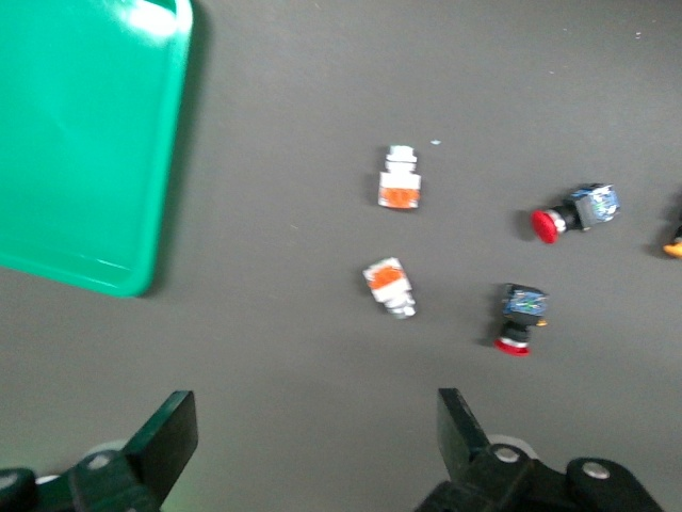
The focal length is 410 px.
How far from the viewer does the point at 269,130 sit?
0.43 metres

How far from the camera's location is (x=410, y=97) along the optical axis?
0.42 m

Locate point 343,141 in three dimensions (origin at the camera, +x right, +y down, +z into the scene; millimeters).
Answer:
(-1, -126, 435)

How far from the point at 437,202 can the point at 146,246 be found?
1.041 feet

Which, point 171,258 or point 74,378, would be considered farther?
point 74,378

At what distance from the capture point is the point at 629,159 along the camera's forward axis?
42.9 centimetres

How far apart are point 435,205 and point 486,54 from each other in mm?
156

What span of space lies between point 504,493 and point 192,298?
451 millimetres

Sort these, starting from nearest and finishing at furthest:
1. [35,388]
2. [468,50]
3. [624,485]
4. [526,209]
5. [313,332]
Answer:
1. [624,485]
2. [468,50]
3. [526,209]
4. [313,332]
5. [35,388]

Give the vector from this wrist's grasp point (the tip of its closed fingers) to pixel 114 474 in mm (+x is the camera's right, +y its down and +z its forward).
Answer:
(-46, -10, -64)

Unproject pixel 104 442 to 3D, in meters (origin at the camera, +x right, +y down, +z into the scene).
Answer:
(-0.318, 0.241, 0.543)

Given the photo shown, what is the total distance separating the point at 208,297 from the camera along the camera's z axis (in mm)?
485

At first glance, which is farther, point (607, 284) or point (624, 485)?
point (607, 284)

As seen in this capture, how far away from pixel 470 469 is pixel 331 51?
409 mm

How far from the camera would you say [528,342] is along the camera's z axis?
1.594ft

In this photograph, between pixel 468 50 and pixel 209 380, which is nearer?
pixel 468 50

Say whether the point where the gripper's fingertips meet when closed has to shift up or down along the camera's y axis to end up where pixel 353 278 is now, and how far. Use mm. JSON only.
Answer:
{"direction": "up", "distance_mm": 41}

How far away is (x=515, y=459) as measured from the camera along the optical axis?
0.10 m

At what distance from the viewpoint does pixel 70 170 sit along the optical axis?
45.0 centimetres

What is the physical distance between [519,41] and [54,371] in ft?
2.16

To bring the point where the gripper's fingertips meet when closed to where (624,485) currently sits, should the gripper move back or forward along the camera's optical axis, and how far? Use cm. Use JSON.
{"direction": "back", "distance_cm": 7.3}

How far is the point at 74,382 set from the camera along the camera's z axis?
52.2 centimetres

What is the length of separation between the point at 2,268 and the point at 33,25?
10.71 inches

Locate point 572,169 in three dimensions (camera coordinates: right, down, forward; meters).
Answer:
(0.242, -0.097, 0.433)

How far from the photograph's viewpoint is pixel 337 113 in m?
0.43

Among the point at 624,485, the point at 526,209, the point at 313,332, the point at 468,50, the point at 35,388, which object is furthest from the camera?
the point at 35,388

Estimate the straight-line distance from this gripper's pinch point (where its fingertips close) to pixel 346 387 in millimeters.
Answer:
359
